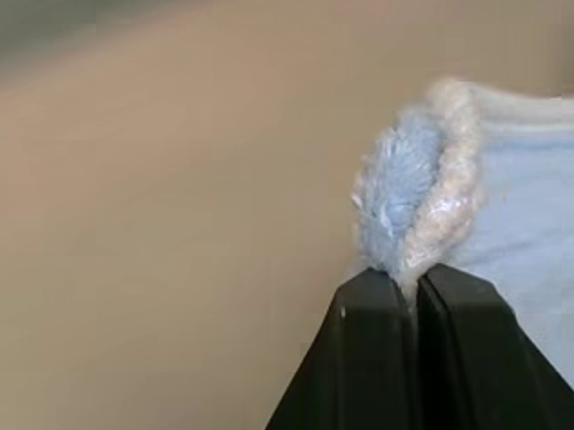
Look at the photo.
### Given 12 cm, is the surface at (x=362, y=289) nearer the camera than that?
Yep

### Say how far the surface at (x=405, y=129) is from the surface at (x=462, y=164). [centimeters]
1.1 cm

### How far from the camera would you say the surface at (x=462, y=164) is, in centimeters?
10.1 cm

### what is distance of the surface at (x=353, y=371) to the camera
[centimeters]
6.9 cm

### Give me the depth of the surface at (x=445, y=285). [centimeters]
8.4 cm

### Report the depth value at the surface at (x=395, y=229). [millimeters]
95 mm

